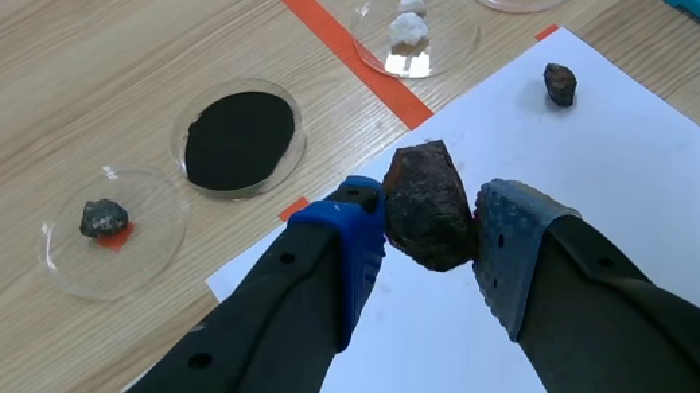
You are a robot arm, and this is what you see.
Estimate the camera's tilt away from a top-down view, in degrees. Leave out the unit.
29
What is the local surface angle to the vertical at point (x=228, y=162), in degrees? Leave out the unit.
89
